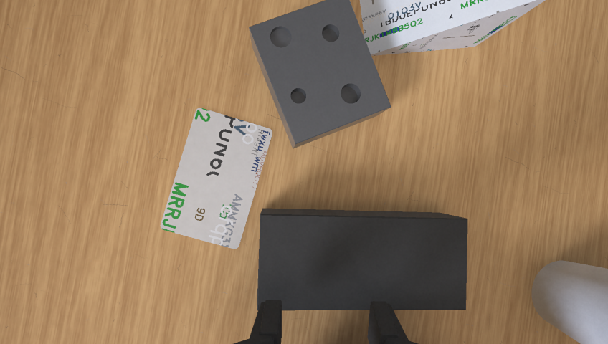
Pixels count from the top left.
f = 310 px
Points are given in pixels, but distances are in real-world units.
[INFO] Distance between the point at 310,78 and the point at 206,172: 3.7 inches
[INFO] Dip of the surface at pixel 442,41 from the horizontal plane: 90°
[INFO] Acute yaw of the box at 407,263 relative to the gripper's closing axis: 1°
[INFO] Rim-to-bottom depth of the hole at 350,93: 0.3 inches
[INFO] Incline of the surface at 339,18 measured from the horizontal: 0°
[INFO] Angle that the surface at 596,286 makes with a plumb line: 5°
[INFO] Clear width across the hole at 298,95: 0.4 inches
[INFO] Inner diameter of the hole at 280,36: 0.5 inches
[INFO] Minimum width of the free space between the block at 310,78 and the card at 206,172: 0.3 inches
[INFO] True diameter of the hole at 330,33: 0.4 inches
